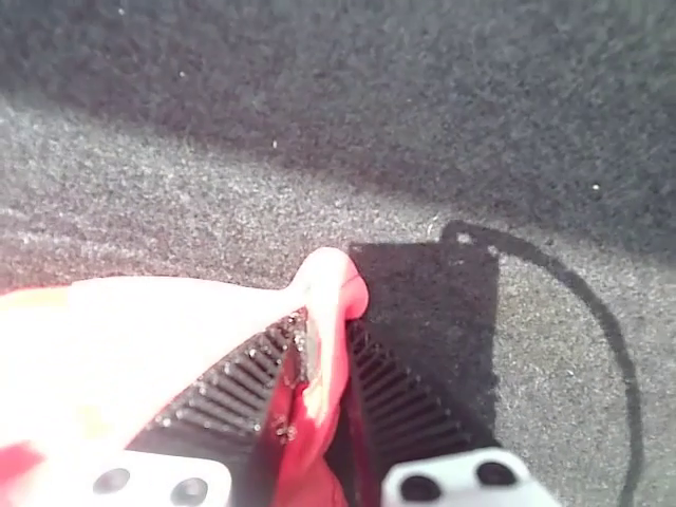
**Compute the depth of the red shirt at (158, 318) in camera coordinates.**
126 millimetres

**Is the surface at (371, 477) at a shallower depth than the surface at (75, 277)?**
yes

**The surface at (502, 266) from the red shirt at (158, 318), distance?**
92 millimetres

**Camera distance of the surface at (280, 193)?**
127 millimetres

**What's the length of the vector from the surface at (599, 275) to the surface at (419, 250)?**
48 millimetres

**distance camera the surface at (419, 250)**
128 millimetres

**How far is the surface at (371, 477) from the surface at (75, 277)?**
105 millimetres

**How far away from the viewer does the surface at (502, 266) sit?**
129 millimetres

